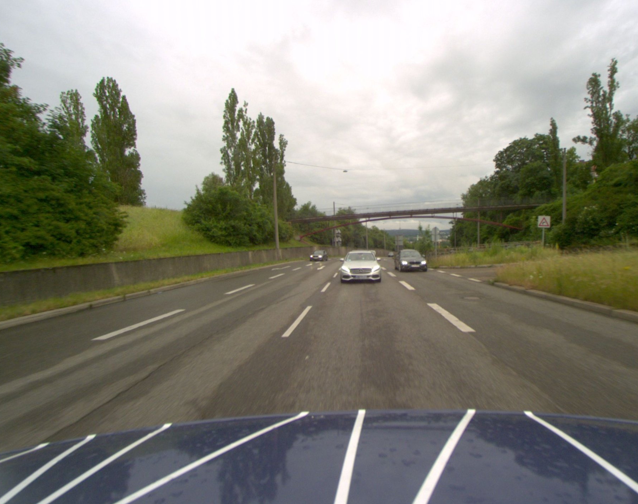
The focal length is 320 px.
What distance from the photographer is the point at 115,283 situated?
13.9 m

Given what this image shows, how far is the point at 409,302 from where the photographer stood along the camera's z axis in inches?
377

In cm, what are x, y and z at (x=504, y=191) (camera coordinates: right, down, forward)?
(3800, -1227, 6102)

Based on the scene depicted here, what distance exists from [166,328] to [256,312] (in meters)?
2.19

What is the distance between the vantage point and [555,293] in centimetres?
824

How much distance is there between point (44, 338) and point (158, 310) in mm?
2794

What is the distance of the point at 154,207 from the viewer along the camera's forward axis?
114 feet

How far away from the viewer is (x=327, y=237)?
65.1 meters

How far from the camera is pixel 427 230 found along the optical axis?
2524cm

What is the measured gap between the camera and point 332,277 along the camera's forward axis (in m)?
18.2

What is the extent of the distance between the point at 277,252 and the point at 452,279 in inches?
916

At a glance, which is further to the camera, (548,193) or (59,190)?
(548,193)

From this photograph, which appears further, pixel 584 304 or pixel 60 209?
pixel 60 209

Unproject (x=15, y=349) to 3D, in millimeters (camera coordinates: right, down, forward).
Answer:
(-5560, 1813, 6929)

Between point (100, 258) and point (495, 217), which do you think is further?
point (495, 217)

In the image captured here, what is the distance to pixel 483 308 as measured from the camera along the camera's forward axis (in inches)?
315

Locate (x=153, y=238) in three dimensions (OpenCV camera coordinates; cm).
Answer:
(-1016, -84, 2206)

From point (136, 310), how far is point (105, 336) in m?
3.25

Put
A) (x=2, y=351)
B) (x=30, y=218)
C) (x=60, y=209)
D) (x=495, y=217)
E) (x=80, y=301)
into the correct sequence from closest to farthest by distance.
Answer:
1. (x=2, y=351)
2. (x=80, y=301)
3. (x=30, y=218)
4. (x=60, y=209)
5. (x=495, y=217)

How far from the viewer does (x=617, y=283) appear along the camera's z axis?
645 cm

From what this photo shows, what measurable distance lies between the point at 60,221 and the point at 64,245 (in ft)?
3.24

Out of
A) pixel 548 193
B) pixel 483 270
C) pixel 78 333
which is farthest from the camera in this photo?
pixel 548 193

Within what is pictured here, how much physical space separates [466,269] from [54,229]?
2089cm
